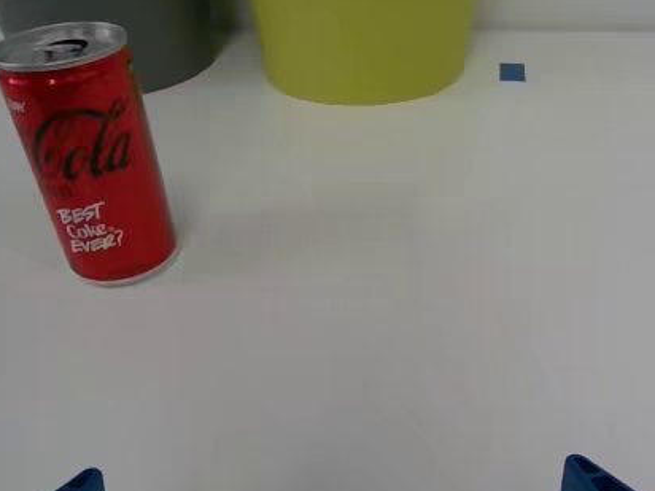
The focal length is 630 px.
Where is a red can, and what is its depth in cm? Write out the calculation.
Location: (86, 153)
Opposite edges: (51, 25), (125, 282)
Span in the image = √((125 − 51)² + (282 − 25)²) = 267 px
Real span ≈ 10.9 cm
Distance from the camera = focal length × real span ÷ span in the image = 630 × 10.9 ÷ 267 = 25.7 cm
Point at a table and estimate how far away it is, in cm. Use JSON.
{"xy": [371, 428], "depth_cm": 21.8}
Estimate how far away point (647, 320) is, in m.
0.254
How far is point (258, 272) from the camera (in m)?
0.291
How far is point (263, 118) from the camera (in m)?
0.429
